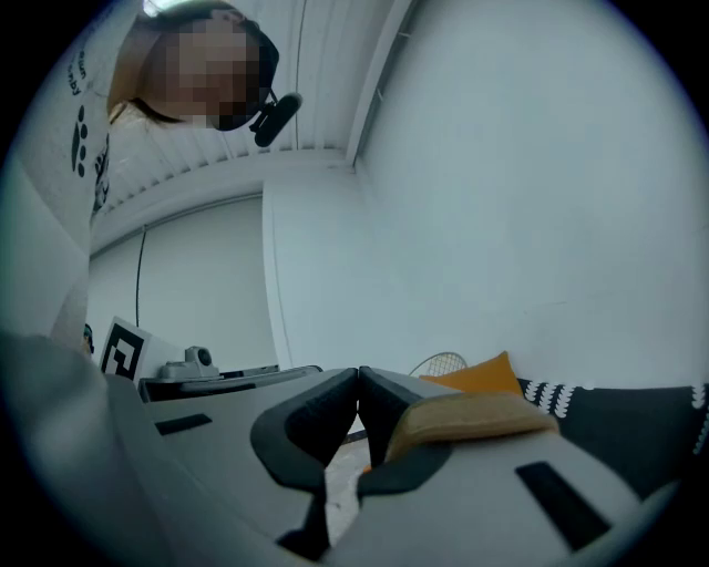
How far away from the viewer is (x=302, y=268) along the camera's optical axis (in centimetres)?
155.1

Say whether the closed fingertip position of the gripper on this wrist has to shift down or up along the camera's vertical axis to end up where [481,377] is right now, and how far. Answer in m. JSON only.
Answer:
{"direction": "down", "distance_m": 0.315}

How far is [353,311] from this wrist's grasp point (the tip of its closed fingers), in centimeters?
146.7

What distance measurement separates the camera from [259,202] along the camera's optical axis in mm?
1839

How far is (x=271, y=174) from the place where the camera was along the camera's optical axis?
1.711 metres

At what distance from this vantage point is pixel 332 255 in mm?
1645

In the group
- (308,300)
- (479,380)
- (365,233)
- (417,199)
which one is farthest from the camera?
(365,233)

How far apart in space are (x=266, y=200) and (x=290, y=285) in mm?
1022

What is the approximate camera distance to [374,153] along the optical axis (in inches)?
63.20

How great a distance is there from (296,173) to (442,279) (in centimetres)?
201.4

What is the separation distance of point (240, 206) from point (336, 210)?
125.4 cm

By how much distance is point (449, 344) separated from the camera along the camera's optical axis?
39.35 inches

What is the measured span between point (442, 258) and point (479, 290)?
1.047 ft

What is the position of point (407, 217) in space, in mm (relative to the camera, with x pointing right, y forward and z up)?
(416, 1286, 538)

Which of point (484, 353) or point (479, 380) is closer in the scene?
point (479, 380)

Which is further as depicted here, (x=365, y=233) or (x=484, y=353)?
(x=365, y=233)

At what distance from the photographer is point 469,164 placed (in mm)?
680

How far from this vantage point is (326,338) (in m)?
1.451

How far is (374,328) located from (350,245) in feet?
2.857

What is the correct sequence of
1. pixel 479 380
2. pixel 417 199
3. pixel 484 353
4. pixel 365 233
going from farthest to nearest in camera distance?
1. pixel 365 233
2. pixel 417 199
3. pixel 484 353
4. pixel 479 380

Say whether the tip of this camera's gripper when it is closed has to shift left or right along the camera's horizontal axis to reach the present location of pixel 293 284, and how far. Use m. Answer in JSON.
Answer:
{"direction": "left", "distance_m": 0.577}

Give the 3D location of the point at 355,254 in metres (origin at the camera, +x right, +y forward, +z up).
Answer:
(-0.010, 1.696, 0.300)

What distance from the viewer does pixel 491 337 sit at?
0.705m

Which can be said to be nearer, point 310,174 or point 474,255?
point 474,255

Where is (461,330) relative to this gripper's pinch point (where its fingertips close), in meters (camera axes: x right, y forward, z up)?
(0.644, 0.794, -0.233)

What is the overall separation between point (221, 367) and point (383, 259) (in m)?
2.093

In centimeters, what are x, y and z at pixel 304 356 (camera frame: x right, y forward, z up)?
(-45.7, 137.3, -63.9)
